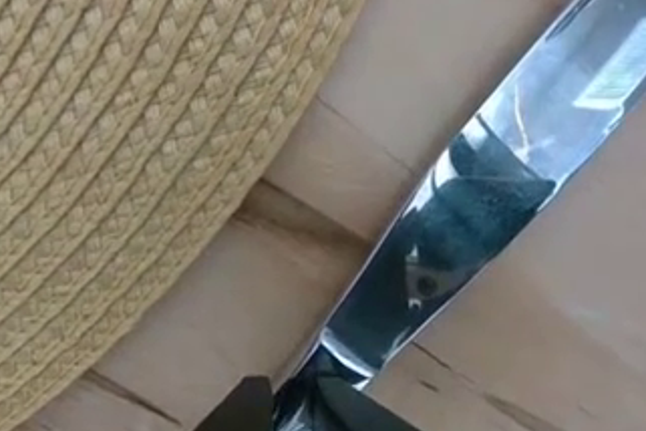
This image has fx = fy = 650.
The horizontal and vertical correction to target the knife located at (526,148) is 3.6 centimetres to the right and 4.1 centimetres up.
